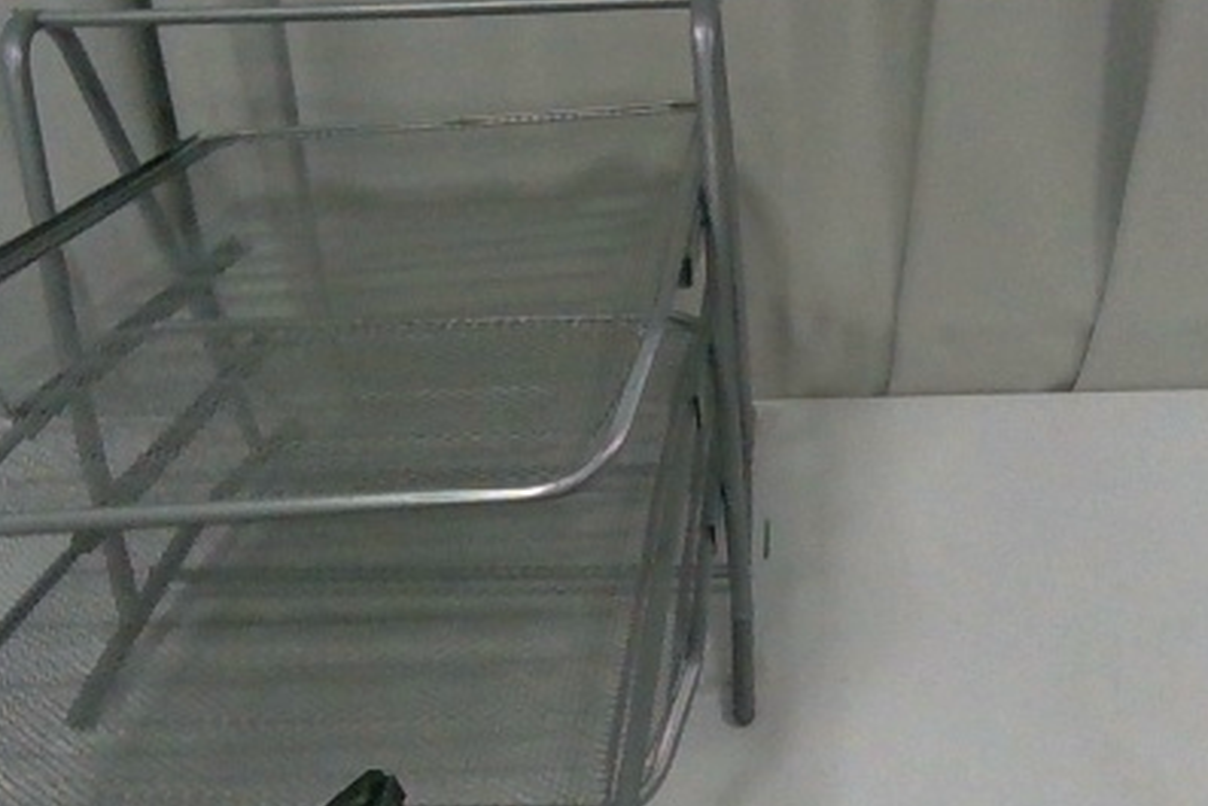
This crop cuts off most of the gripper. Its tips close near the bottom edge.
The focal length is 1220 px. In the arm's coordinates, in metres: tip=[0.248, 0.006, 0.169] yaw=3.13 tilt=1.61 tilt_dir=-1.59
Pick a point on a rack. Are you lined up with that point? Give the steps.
Rack: pixel (327, 503)
Where the gripper would land, going straight down: below the image
Gap right in the image ≈ -0.129 m
Gap up in the image ≈ 0.218 m
Image right, in the arm's axes = (cos(yaw), sin(yaw)) = (cos(3.13), sin(3.13)) = (-1.000, 0.012)
Image up, in the arm's axes = (-sin(yaw), cos(yaw)) = (-0.012, -1.000)
Move = gap right × image right + gap up × image up = -0.129 × (-1.000, 0.012) + 0.218 × (-0.012, -1.000) = (0.126, -0.220) m
New position = tip + move = (0.248, 0.006) + (0.126, -0.220) = (0.374, -0.214) m
Distance to move = √(0.126² + (-0.220)²) = 0.254 m
Lined up (within 0.02 m)? 0.254 ≥ 0.02, so no
